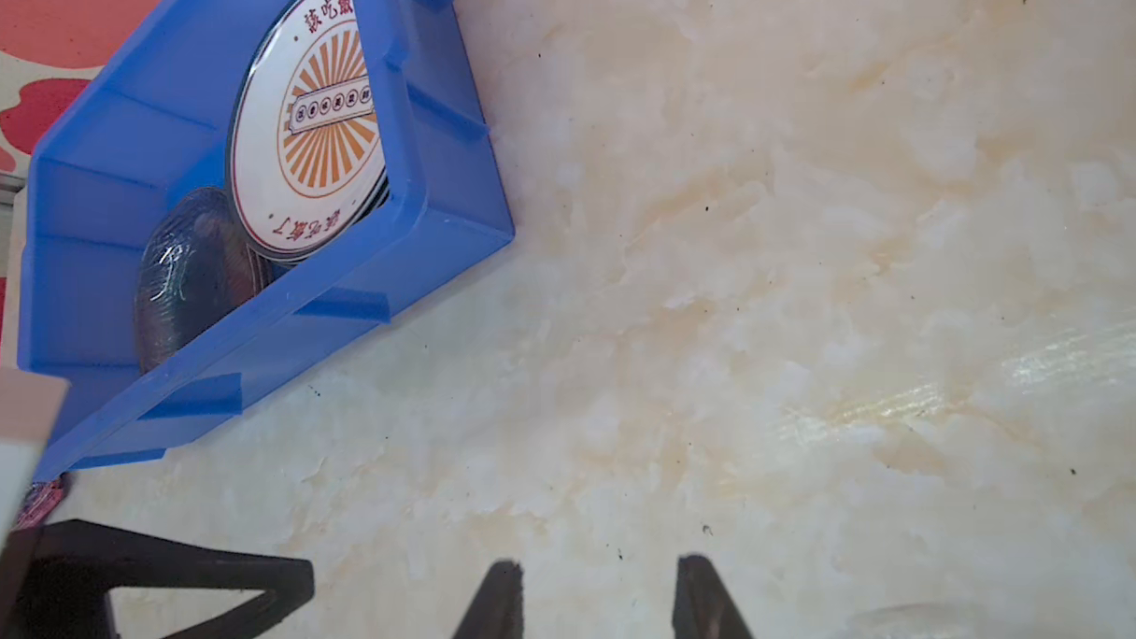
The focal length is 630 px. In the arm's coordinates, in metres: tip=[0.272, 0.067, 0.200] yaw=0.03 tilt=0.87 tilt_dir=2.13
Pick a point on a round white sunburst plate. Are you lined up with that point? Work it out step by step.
Round white sunburst plate: pixel (308, 163)
Where the gripper would land if lowered straight down: (588, 592)
Gap right in the picture ≈ -0.299 m
Gap up in the picture ≈ 0.172 m
Picture right, in the arm's axes = (cos(yaw), sin(yaw)) = (cos(0.03), sin(0.03)) = (1.000, 0.030)
Picture up, in the arm's axes = (-sin(yaw), cos(yaw)) = (-0.030, 1.000)
Move = gap right × picture right + gap up × picture up = -0.299 × (1.000, 0.030) + 0.172 × (-0.030, 1.000) = (-0.304, 0.163) m
New position = tip + move = (0.272, 0.067) + (-0.304, 0.163) = (-0.032, 0.230) m
Distance to move = √((-0.304)² + 0.163²) = 0.345 m
Lined up (within 0.02 m)? 0.345 ≥ 0.02, so no
